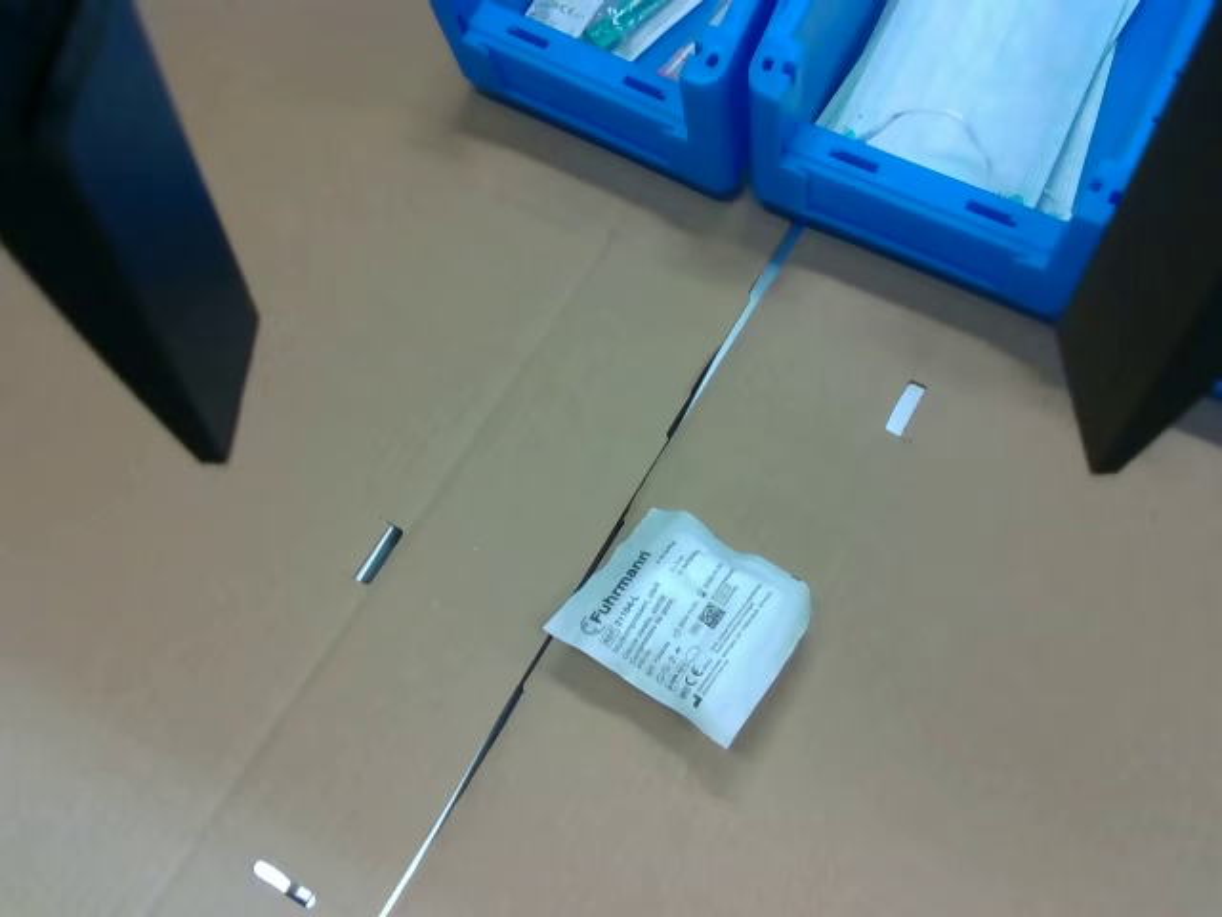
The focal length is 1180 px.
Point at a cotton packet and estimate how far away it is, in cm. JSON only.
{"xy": [684, 619], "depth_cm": 44.3}
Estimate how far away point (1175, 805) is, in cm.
43.9
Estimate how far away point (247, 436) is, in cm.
52.0
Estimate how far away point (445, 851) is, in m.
0.444
